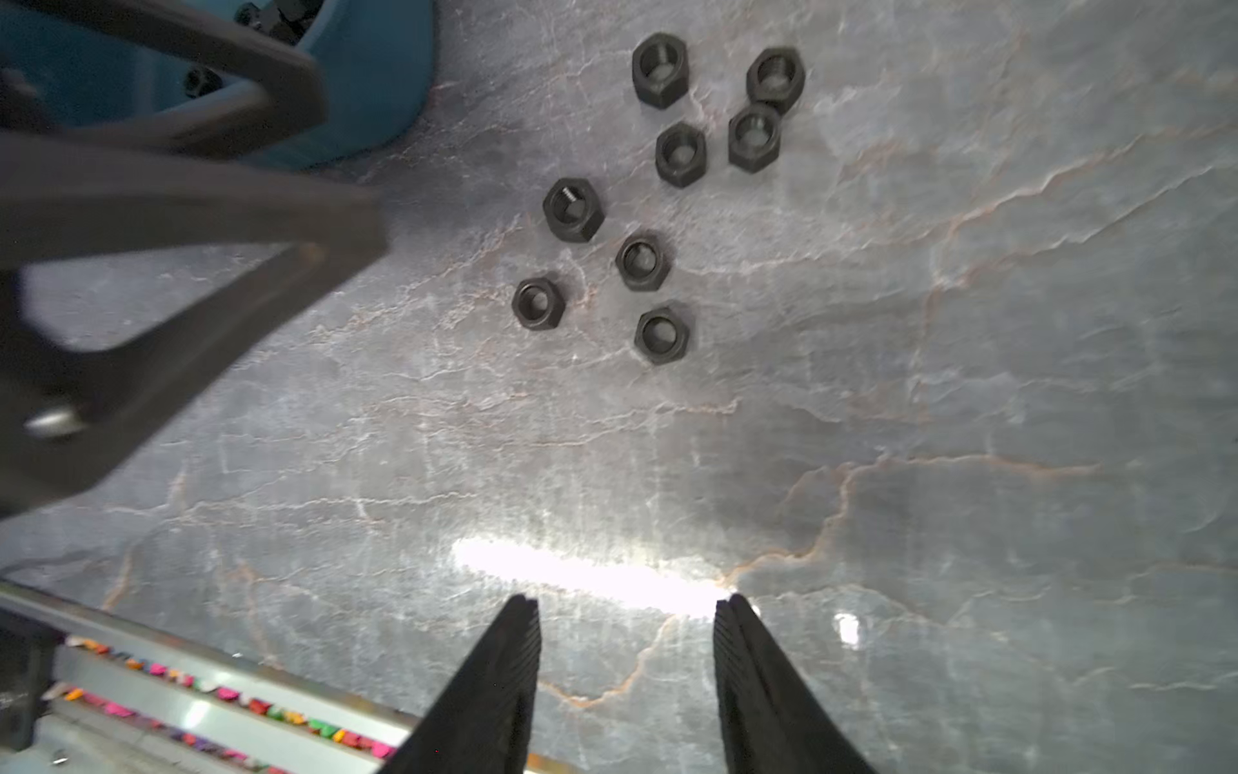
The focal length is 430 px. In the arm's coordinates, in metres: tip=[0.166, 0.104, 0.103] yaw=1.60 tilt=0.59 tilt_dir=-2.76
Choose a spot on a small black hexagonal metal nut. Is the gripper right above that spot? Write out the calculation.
Small black hexagonal metal nut: at (539, 304)
Going straight down, the gripper lands at: (671, 526)
Offset right in the picture ~ -0.060 m
Offset up in the picture ~ 0.092 m
Picture right, in the arm's axes = (cos(yaw), sin(yaw)) = (cos(1.60), sin(1.60)) = (-0.029, 1.000)
Picture up, in the arm's axes = (-sin(yaw), cos(yaw)) = (-1.000, -0.029)
Move = offset right * picture right + offset up * picture up = -0.060 * (-0.029, 1.000) + 0.092 * (-1.000, -0.029) = (-0.090, -0.063) m
New position = tip + move = (0.166, 0.104) + (-0.090, -0.063) = (0.076, 0.041) m
Length of the move = sqrt((-0.090)**2 + (-0.063)**2) = 0.110 m
Lined up (within 0.02 m)? 0.110 >= 0.02, so no
